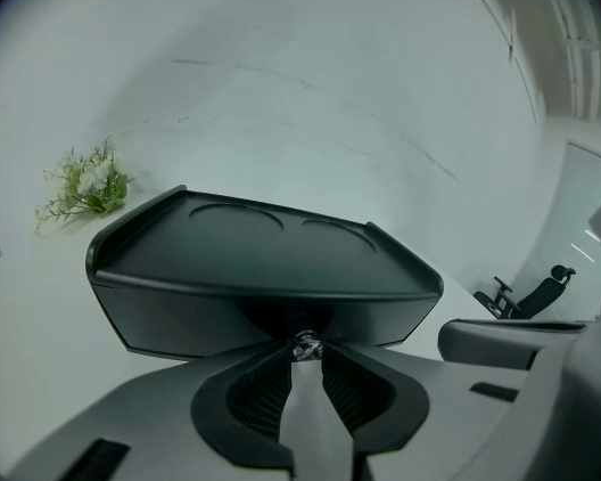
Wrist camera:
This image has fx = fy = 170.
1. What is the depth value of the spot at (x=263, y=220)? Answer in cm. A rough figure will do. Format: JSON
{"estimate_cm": 15}
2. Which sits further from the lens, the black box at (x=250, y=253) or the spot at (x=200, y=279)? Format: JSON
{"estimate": "black box at (x=250, y=253)"}
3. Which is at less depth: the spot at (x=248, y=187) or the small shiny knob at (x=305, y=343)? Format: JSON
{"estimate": "small shiny knob at (x=305, y=343)"}
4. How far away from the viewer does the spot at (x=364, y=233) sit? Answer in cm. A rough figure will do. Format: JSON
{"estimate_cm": 18}
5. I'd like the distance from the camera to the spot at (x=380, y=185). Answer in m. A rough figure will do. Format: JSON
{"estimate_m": 0.46}
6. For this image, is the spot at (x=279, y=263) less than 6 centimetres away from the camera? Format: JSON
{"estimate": false}
